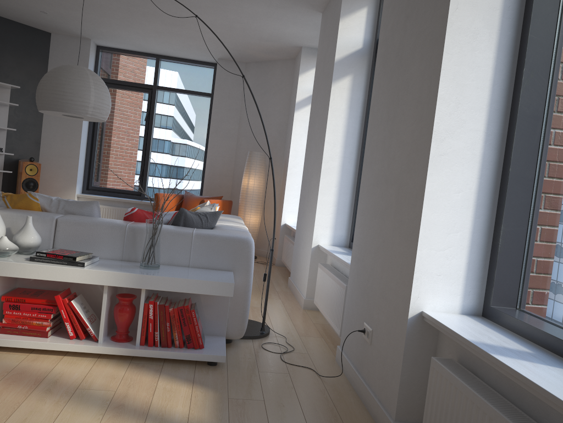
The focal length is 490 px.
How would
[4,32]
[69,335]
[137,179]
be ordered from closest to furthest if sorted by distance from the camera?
[69,335], [4,32], [137,179]

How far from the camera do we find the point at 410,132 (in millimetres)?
2350

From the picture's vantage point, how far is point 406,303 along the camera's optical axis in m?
2.17

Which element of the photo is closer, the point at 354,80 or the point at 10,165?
the point at 354,80

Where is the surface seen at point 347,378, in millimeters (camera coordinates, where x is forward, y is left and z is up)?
(2865, -386, -981)

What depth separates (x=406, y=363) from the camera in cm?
215

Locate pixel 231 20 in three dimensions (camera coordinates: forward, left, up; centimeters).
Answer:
(588, 60, 230)

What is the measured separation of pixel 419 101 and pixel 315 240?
7.50 feet

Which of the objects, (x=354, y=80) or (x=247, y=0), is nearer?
(x=354, y=80)

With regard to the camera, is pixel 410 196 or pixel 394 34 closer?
pixel 410 196

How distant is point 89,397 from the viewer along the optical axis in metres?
2.24

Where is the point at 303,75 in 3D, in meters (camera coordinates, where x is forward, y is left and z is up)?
(6.61, -0.30, 1.84)

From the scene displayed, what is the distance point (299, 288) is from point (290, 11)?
301 cm

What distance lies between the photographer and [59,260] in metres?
2.69

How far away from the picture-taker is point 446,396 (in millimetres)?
1814

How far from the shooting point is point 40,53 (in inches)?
290

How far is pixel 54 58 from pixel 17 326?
598 centimetres

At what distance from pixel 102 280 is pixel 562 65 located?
96.2 inches

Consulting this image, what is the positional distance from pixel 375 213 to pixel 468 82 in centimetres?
90

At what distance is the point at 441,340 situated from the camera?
2.13 m

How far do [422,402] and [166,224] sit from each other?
2.10m

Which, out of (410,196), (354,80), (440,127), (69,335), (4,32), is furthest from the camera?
(4,32)

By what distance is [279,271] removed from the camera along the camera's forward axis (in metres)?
6.32
